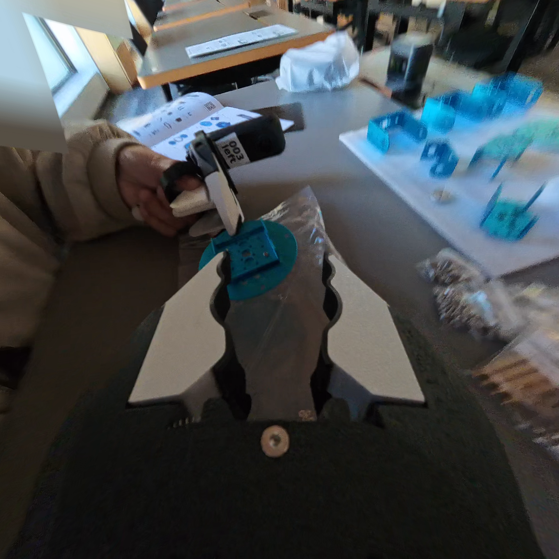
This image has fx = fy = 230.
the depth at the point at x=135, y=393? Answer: 6.3 cm
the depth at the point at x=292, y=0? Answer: 304.2 cm
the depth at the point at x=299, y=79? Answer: 51.6 cm
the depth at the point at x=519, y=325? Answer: 17.0 cm
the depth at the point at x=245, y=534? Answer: 3.8 cm
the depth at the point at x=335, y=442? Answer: 4.9 cm
